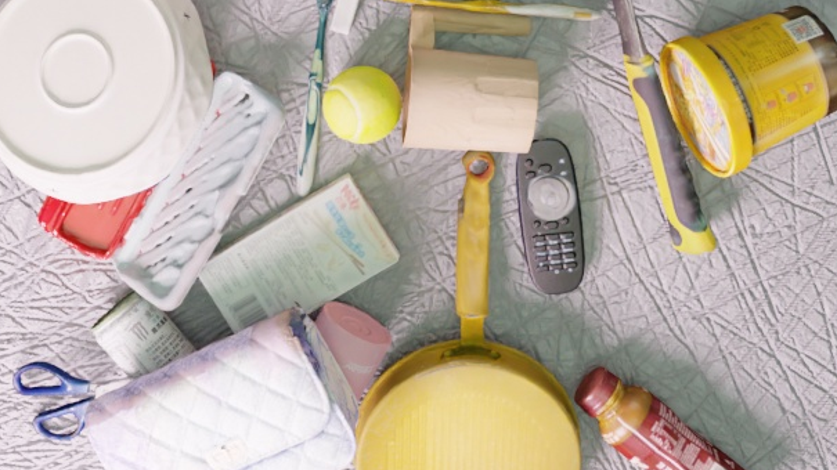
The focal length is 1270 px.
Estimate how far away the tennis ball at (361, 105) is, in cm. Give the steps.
Edges: (321, 105), (401, 105)
True size across the view ≈ 6.6 cm
Size in pixels = 401 - 321 = 80 px
Distance from the camera = focal length * true size / size in pixels = 1270 * 6.6 / 80 = 104.8 cm
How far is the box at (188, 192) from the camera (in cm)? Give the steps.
Edges: (262, 89), (134, 291)
True size across the view ≈ 20.1 cm
Size in pixels = sqrt((262 - 134)^2 + (291 - 89)^2) = 239 px
Distance from the camera = focal length * true size / size in pixels = 1270 * 20.1 / 239 = 106.8 cm
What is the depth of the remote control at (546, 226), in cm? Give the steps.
Edges: (540, 138), (557, 295)
True size across the view ≈ 13.5 cm
Size in pixels = sqrt((557 - 540)^2 + (295 - 138)^2) = 158 px
Distance from the camera = focal length * true size / size in pixels = 1270 * 13.5 / 158 = 108.5 cm
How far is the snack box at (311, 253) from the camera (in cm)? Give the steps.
Edges: (220, 312), (376, 215)
True size across the view ≈ 15.8 cm
Size in pixels = sqrt((376 - 220)^2 + (312 - 215)^2) = 184 px
Distance from the camera = focal length * true size / size in pixels = 1270 * 15.8 / 184 = 109.1 cm
